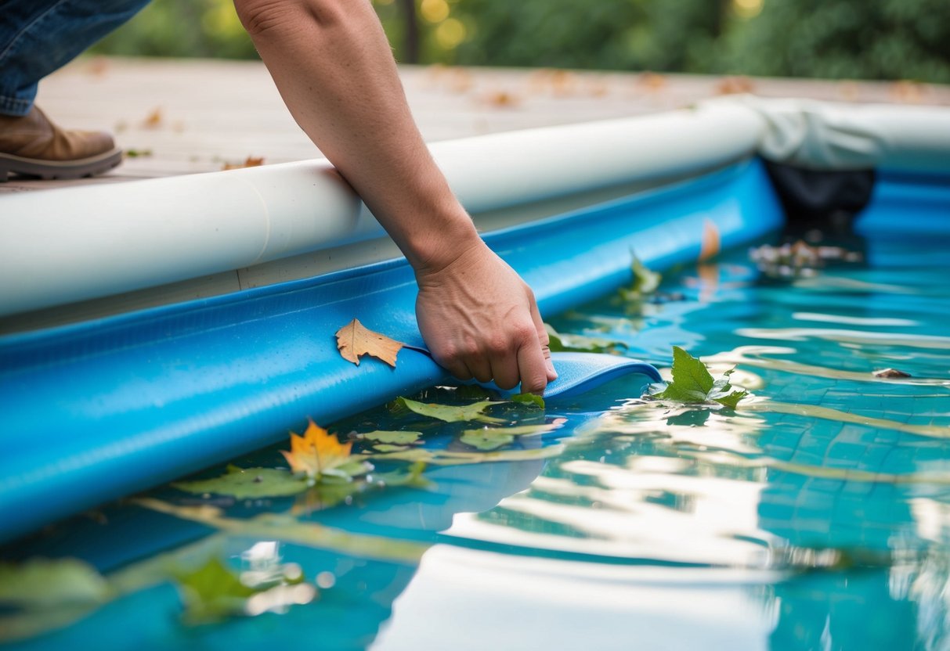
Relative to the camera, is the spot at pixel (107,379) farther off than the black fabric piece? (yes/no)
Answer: No
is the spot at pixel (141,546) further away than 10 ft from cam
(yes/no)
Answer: No
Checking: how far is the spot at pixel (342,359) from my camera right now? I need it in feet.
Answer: 6.5
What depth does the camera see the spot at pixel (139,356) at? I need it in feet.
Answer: 5.8
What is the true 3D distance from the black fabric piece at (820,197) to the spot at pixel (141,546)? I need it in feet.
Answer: 8.0
